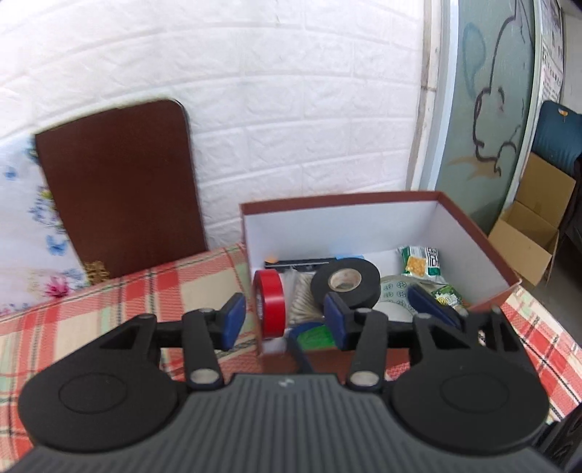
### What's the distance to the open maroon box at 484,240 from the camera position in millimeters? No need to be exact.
271mm

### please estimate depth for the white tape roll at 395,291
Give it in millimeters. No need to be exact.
318mm

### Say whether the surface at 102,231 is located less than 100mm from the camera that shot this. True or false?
false

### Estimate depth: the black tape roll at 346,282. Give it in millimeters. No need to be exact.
286mm

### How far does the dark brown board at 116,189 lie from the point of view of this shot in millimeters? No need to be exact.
306mm

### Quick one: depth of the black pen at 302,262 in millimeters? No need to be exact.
362mm

